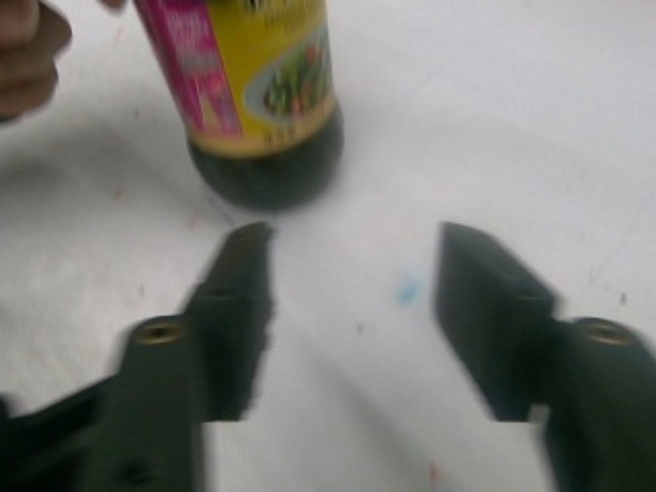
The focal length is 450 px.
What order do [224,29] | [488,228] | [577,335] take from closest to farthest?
[577,335]
[224,29]
[488,228]

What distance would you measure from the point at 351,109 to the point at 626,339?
18.3cm

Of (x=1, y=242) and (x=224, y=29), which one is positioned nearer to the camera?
(x=224, y=29)

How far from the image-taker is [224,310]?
0.075m

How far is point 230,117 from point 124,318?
0.083 metres

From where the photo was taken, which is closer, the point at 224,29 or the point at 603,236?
the point at 224,29

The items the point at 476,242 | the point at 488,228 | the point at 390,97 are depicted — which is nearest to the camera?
the point at 476,242

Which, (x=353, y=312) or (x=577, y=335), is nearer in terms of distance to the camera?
(x=577, y=335)

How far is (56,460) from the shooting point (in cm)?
6.1

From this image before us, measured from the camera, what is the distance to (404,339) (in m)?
0.150

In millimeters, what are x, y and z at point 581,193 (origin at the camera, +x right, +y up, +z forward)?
(104, 22, 184)

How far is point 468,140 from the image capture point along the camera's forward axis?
0.208 meters

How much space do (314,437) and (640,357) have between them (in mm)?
93

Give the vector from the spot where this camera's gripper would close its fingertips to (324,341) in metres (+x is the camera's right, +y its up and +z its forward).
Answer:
(-0.008, -0.026, 0.039)

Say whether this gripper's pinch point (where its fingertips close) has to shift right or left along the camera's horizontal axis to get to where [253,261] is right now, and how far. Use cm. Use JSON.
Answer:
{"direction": "left", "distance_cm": 2.2}

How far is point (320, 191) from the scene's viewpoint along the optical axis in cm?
19.4

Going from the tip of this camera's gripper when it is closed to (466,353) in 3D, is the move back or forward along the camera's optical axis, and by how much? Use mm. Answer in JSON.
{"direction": "back", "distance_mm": 21}

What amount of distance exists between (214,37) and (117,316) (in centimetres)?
10.3

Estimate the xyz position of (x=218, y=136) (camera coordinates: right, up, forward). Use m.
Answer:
(-0.038, 0.038, 0.153)

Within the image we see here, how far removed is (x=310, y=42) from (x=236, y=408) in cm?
11.3

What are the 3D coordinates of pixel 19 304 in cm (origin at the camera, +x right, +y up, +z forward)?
(-11.9, -2.3, 16.8)

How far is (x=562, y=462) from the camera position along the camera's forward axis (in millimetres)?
66

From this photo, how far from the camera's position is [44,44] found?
16.0 cm

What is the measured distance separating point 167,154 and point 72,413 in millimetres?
171

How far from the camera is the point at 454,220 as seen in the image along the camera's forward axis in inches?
7.08

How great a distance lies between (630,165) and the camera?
0.193m

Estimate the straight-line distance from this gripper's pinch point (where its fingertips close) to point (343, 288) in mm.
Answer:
52
